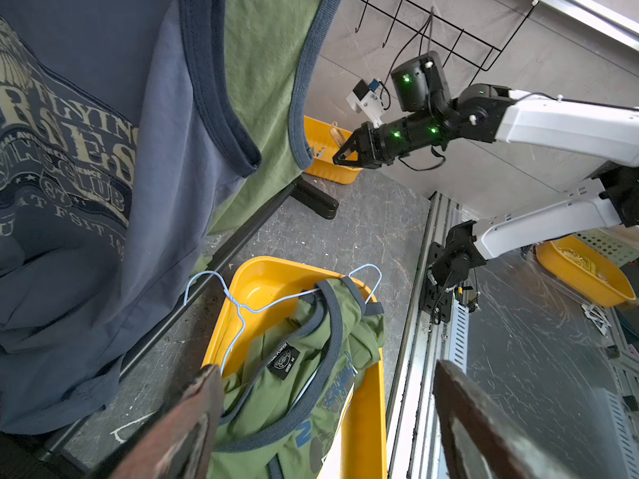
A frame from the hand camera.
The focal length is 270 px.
What's the additional depth of the surface at 413,33 compared with the surface at 156,152? In cm, please.
42.4 centimeters
distance camera the surface at 410,354
In cm, please.
51.5 centimeters
Can you tell how far the surface at 278,42 is from the camera? In cm, please.
23.1 centimeters
What is the Euclidean distance between the surface at 52,192 and the surface at 413,33? In cm, please.
73.1 centimeters
Need depth of the surface at 250,379 from the camera. In cm, please.
34.2 centimeters
